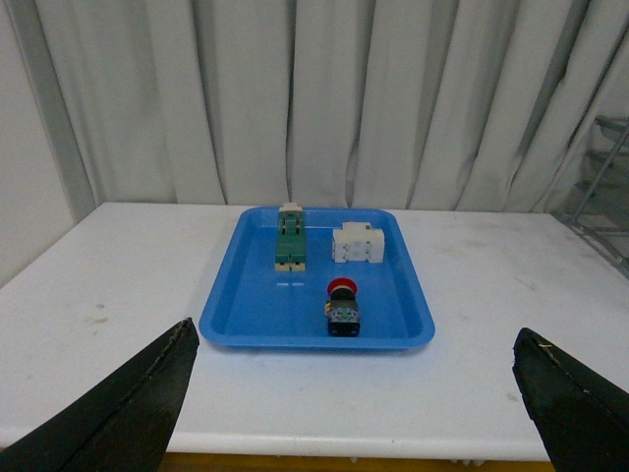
- Out of the point at (x=23, y=32) and the button at pixel (x=341, y=309), which is closer in?
- the button at pixel (x=341, y=309)
- What's the depth of the blue tray at pixel (x=224, y=307) in this frame? Answer in millimeters.
- 481 millimetres
- camera distance: the point at (x=83, y=115) less than the point at (x=554, y=22)? Return a boolean.
- false
- The point at (x=143, y=220) — depth? Answer in millimeters.
- 705 millimetres
